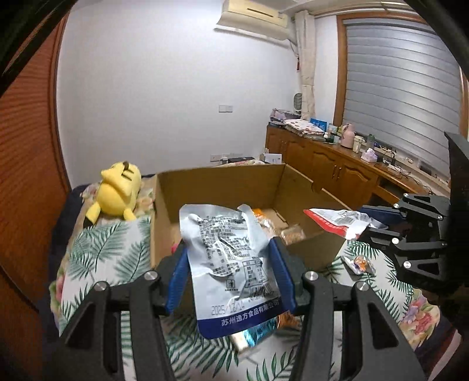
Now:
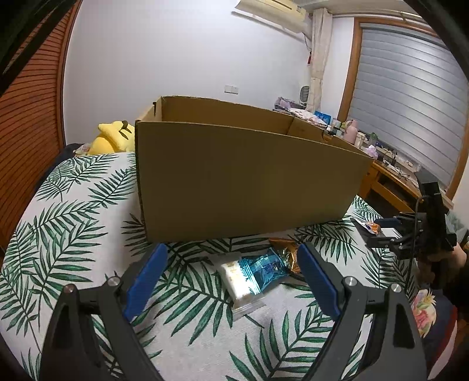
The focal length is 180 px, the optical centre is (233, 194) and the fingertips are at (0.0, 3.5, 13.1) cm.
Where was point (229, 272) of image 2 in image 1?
[236, 336]
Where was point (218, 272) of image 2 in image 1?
[228, 335]
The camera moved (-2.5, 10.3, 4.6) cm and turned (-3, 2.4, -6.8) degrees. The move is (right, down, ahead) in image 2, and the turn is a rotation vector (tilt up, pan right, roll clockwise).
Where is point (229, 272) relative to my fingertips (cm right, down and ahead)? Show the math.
Same point in image 1: (236, 336)
Lens distortion: too large to triangulate
Depth by eye ≈ 14.7 cm
Right of the camera ≈ -0.3 cm
Down from the camera ≈ 6.7 cm
From the fingertips = (right, down, depth) − fingertips = (-0.3, 6.7, 14.7) − (0.0, 3.5, 13.1) = (-0.3, 3.2, 1.6) cm
Between the fingers? no
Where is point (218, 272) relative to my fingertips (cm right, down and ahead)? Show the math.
Same point in image 1: (228, 335)
Lens distortion: too large to triangulate
Depth by eye ≈ 15.8 cm
Right of the camera ≈ -1.3 cm
Down from the camera ≈ 7.3 cm
From the fingertips = (right, down, depth) − fingertips = (-1.3, 7.3, 15.8) − (0.0, 3.5, 13.1) = (-1.3, 3.8, 2.7) cm
Between the fingers? no
